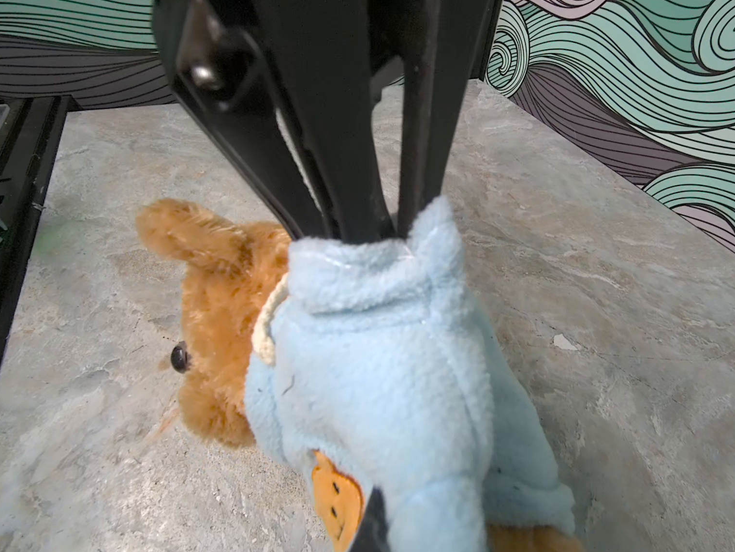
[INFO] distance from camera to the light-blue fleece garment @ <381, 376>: 6.8 centimetres
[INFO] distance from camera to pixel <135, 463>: 22.9 centimetres
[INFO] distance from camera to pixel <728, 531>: 18.1 centimetres
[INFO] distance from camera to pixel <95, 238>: 35.6 centimetres
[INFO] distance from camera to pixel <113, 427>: 24.3 centimetres
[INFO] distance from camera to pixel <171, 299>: 30.9 centimetres
